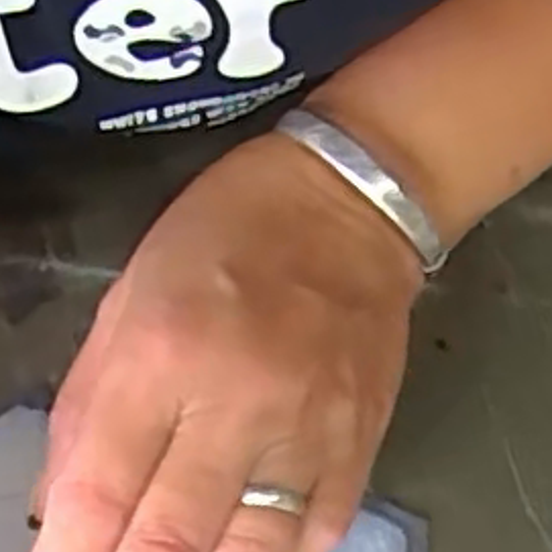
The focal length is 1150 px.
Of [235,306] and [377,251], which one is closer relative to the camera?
[235,306]

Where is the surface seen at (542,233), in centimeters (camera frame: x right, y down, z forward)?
(8.0, -1.3, 34.2)

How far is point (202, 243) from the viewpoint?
0.927ft

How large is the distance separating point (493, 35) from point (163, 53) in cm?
8.4

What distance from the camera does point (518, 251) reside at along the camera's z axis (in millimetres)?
340

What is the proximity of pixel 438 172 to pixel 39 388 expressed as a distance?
0.13 m

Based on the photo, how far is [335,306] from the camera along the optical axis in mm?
282

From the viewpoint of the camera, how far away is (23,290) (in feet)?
1.15

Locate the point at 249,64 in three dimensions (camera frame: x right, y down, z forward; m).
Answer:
(-0.006, -0.052, 0.291)

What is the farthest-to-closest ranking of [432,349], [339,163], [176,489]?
[432,349], [339,163], [176,489]

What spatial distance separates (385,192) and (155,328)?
69mm

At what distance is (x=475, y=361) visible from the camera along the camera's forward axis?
12.82 inches

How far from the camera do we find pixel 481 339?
0.33 meters

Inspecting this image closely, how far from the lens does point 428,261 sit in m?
0.30

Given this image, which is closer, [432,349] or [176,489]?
[176,489]

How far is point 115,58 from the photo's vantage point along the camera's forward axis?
0.929ft

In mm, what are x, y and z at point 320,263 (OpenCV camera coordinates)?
(11, -3, 284)

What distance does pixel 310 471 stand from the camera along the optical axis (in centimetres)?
27.1

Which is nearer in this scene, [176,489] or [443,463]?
[176,489]

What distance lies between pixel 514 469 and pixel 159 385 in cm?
10.5

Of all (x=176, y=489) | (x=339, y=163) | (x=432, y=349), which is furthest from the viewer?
(x=432, y=349)

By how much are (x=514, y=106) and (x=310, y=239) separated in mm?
64

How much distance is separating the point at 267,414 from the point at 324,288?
36mm
